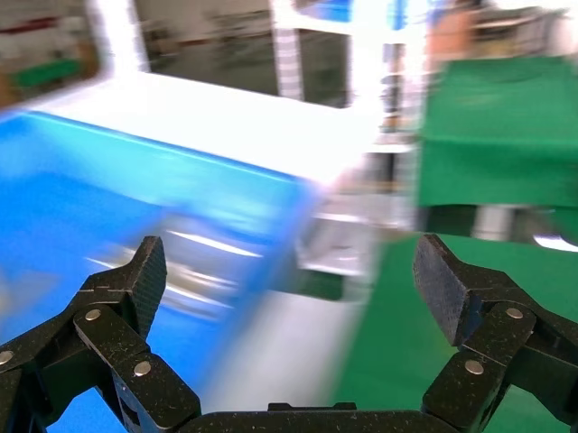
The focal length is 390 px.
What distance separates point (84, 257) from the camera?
1.169ft

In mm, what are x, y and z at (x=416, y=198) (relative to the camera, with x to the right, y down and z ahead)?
(426, -59, 1354)

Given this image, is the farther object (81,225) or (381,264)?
(381,264)

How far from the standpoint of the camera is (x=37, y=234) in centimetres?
37.6

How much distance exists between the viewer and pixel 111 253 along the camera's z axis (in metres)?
0.363

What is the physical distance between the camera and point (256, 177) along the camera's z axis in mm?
363

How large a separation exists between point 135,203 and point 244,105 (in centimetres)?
25.5

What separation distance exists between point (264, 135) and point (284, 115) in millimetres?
53

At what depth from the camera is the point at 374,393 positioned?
0.528 m

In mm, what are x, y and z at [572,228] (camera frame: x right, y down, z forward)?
(863, 38, 1257)

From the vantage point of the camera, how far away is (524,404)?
50.5 centimetres

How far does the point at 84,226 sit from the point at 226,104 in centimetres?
31.3

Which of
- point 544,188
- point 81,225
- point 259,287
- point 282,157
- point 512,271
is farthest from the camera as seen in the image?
point 544,188

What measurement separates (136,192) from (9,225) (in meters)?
0.131

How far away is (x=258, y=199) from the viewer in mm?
372

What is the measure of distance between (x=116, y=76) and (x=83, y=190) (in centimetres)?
38.5

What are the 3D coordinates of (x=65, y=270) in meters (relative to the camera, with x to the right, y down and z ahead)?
(-0.204, 0.049, 0.342)

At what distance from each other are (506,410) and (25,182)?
64.3 centimetres

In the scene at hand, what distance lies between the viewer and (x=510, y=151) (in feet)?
3.943

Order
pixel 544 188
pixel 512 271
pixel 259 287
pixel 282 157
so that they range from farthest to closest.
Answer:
pixel 544 188
pixel 512 271
pixel 282 157
pixel 259 287

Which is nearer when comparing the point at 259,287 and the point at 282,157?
the point at 259,287

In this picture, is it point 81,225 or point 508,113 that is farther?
point 508,113

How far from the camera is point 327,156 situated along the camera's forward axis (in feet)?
1.673
